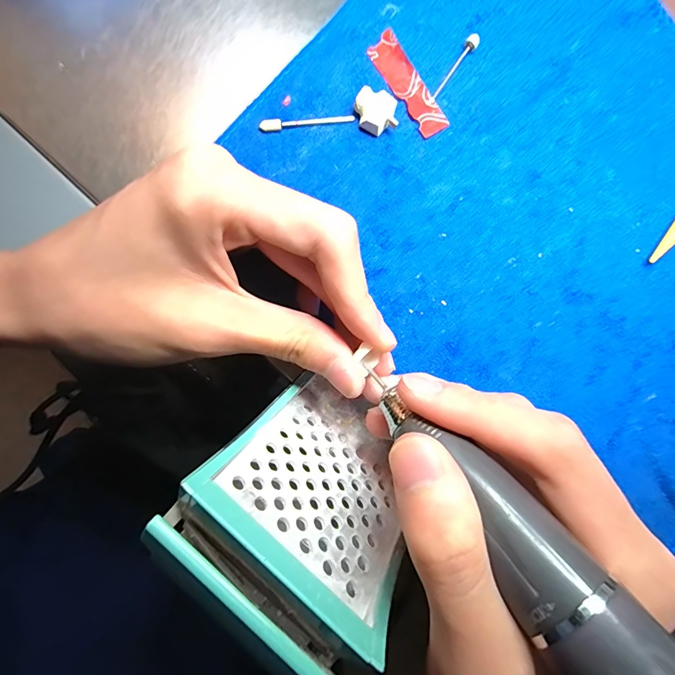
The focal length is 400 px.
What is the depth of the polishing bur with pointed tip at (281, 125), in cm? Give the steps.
Edge pixels: (258, 126), (353, 121)
Real span ≈ 4.9 cm
Span in the image = √((353 − 258)² + (126 − 121)²) = 95 px
Depth = focal length × real span ÷ span in the image = 400 × 4.9 ÷ 95 = 20.6 cm
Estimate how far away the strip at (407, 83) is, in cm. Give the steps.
Edge pixels: (381, 35), (441, 131)
Real span ≈ 5.9 cm
Span in the image = √((441 − 381)² + (131 − 35)²) = 113 px
Depth = focal length × real span ÷ span in the image = 400 × 5.9 ÷ 113 = 20.9 cm
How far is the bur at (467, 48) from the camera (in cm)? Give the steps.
Edge pixels: (478, 34), (431, 97)
Real span ≈ 4.1 cm
Span in the image = √((478 − 431)² + (97 − 34)²) = 79 px
Depth = focal length × real span ÷ span in the image = 400 × 4.1 ÷ 79 = 20.8 cm
